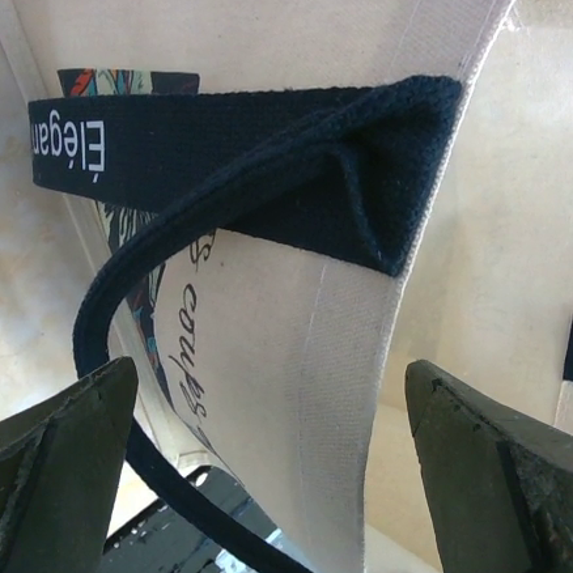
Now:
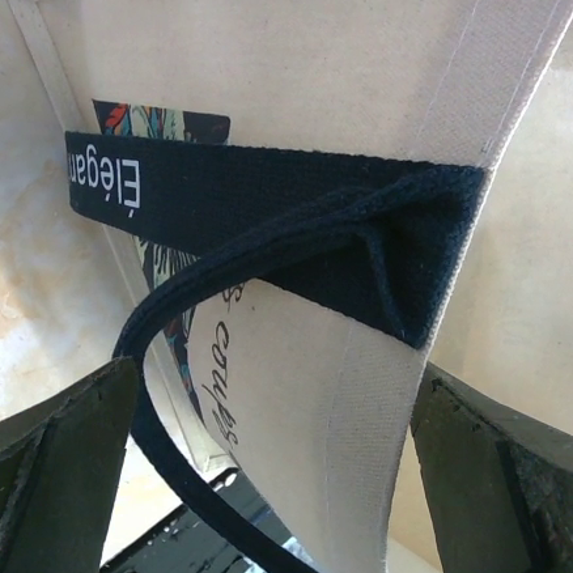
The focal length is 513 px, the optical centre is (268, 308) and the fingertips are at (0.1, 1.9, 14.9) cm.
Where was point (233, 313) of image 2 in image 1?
[201, 272]
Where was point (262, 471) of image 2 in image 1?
[232, 444]
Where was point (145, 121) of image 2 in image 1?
[112, 84]
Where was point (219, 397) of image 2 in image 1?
[186, 365]
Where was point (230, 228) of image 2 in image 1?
[199, 177]
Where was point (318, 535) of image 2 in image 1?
[293, 511]
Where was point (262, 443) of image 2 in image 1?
[231, 409]
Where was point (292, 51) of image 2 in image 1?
[263, 1]
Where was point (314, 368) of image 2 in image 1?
[286, 315]
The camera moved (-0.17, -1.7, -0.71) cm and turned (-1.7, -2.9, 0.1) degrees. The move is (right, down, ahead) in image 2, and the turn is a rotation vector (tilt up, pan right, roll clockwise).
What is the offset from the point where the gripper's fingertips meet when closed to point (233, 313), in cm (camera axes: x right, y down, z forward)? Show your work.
Same point in image 1: (201, 272)
Lens distortion: small
Corrected for the turn = (201, 272) rotated by (1.7, 2.9, -0.1) degrees = (227, 257)
Shift in y = 257 - 313 = -56 px
Pixels from centre = 257 - 308 = -51 px
Depth = (focal length · move down - pixels from centre · move ahead) / shift = (513 · (-1.7) - (-51) · (-0.71)) / (-56) = (-872.1 - 36.21) / (-56) = -908.31 / (-56) = 16.2 cm
Right of the camera = (x - centre x) · depth / focal length = (233 - 268) · 16.2 / 513 = -1.1 cm
Down from the camera = (y - centre y) · depth / focal length = (313 - 308) · 16.2 / 513 = 0.2 cm
Offset = (right, down, depth) - fingertips = (-1.1, 0.2, 16.2) - (0.1, 1.9, 14.9) = (-1.2, -1.7, 1.3) cm
Would the fingertips close on that exact spot? no
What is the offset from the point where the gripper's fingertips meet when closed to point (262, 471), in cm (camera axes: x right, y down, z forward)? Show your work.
Same point in image 1: (232, 444)
Lens distortion: small
Corrected for the turn = (232, 444) rotated by (1.7, 2.9, -0.1) degrees = (258, 428)
Shift in y = 428 - 471 = -43 px
Pixels from centre = 428 - 308 = 120 px
Depth = (focal length · move down - pixels from centre · move ahead) / shift = (513 · (-1.7) - 120 · (-0.71)) / (-43) = (-872.1 - (-85.2)) / (-43) = -786.9 / (-43) = 18.3 cm
Right of the camera = (x - centre x) · depth / focal length = (262 - 268) · 18.3 / 513 = -0.2 cm
Down from the camera = (y - centre y) · depth / focal length = (471 - 308) · 18.3 / 513 = 5.8 cm
Offset = (right, down, depth) - fingertips = (-0.2, 5.8, 18.3) - (0.1, 1.9, 14.9) = (-0.3, 3.9, 3.4) cm
Would the fingertips close on that exact spot? no
